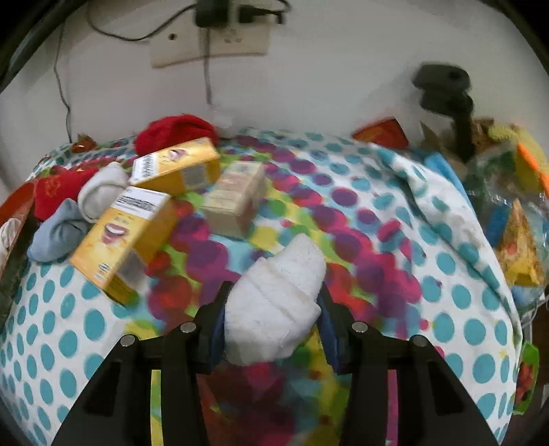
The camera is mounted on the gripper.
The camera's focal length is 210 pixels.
The real-world distance between the surface at column 362, row 213 and the surface at column 137, row 198 is approximately 19 centimeters.
Between the surface at column 362, row 213 and the surface at column 137, row 198, the one that lies farther from the camera is the surface at column 362, row 213.
The surface at column 145, row 207 lies at a distance from the surface at column 447, row 310 of about 24 centimeters.
In camera coordinates, the surface at column 176, row 133 has a depth of 19 centimeters.
The surface at column 145, row 207 sits 13 centimeters from the camera.
Comparing how far the surface at column 447, row 310 and the surface at column 345, row 102 are from the camera, the nearer is the surface at column 447, row 310.
The range from the camera to the surface at column 359, row 79 is 21 centimeters.
